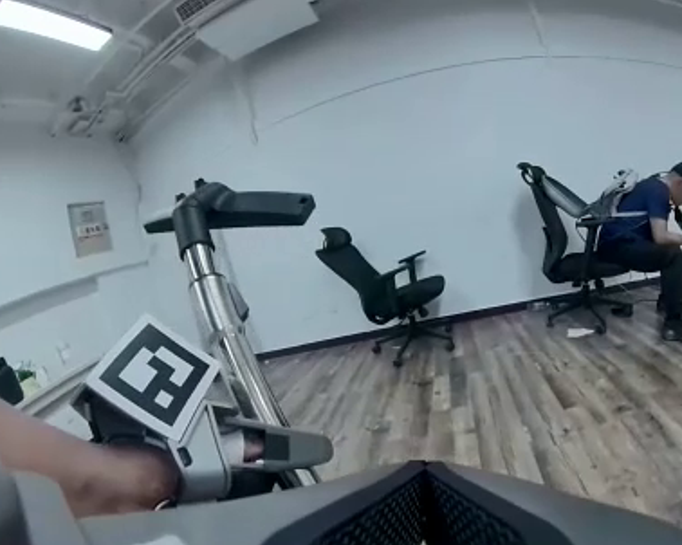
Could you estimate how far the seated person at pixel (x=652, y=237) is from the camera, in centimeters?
90.0 centimeters
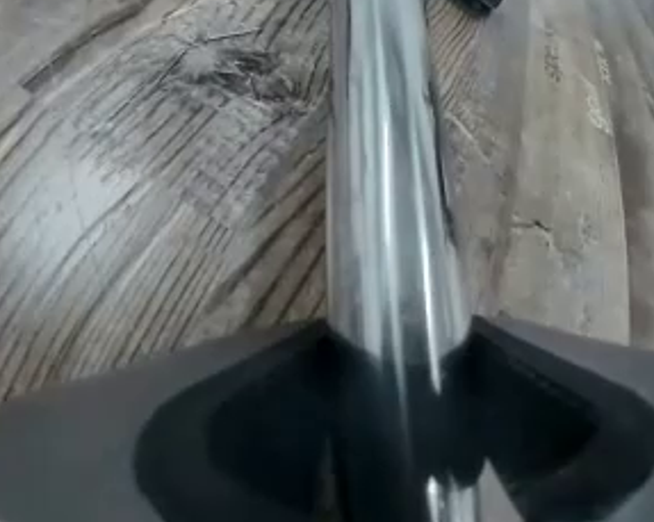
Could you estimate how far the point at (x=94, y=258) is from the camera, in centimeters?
10.1 centimeters
